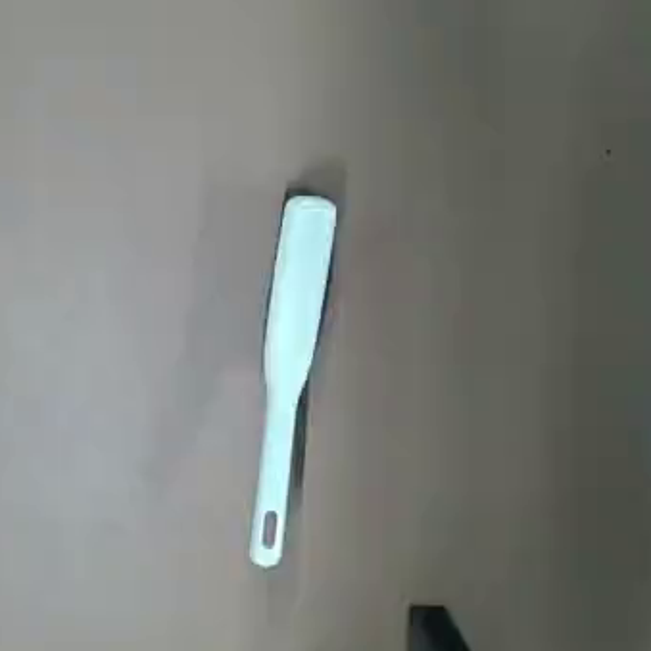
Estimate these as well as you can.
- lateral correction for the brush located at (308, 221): right
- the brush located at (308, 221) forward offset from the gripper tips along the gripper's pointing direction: 39.9 cm
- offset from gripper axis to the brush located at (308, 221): right: 5.6 cm and up: 11.2 cm
